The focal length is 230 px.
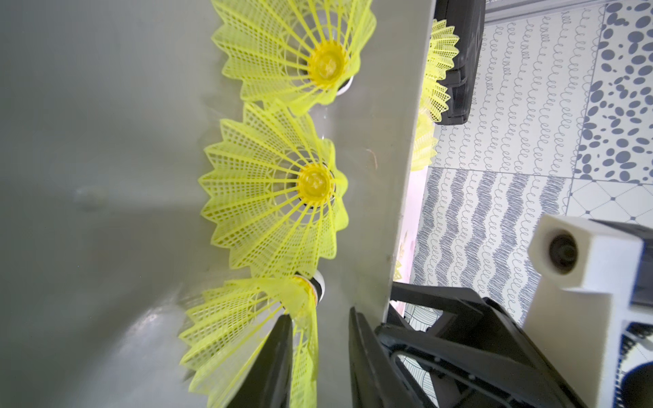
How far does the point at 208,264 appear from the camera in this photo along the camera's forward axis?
0.102m

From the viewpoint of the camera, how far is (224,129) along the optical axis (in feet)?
0.303

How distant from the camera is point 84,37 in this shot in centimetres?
6.2

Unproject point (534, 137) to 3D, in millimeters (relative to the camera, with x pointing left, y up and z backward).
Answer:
(-458, 123, -491)

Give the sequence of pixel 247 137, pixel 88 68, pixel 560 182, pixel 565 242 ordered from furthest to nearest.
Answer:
pixel 560 182 > pixel 565 242 > pixel 247 137 > pixel 88 68

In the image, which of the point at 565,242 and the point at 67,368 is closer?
the point at 67,368

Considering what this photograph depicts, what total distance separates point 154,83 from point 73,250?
0.054 meters

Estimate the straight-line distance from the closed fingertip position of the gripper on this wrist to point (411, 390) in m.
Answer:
0.071

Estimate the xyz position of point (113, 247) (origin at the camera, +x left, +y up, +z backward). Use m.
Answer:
(0.067, -0.015, -0.074)

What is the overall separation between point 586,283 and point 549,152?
0.528 meters

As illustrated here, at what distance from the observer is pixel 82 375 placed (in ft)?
0.237

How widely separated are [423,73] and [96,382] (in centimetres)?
19.0

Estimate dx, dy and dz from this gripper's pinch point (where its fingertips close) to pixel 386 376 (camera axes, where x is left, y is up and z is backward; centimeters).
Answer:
(-1.8, 0.4, 3.1)

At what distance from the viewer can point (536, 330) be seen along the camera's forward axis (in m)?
0.140

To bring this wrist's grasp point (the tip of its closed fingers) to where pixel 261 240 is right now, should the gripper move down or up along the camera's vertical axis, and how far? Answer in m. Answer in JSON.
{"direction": "up", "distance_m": 0.031}

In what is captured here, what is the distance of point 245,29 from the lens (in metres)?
0.096

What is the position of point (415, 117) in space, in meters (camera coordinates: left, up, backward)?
(-0.054, 0.044, -0.133)

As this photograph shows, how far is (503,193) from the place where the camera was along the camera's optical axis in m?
0.518

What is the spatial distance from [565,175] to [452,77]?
0.360 metres

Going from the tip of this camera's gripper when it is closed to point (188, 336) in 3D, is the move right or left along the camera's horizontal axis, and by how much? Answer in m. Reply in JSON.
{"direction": "left", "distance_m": 0.058}

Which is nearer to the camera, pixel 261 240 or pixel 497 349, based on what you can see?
pixel 261 240

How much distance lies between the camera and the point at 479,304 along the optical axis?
0.517 feet

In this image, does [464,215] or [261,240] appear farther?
[464,215]

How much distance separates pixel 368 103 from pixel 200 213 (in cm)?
11.2

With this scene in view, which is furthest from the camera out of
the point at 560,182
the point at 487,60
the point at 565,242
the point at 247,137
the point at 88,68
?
the point at 487,60

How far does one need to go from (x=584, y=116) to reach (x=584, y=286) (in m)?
0.559

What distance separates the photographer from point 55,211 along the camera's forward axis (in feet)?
0.205
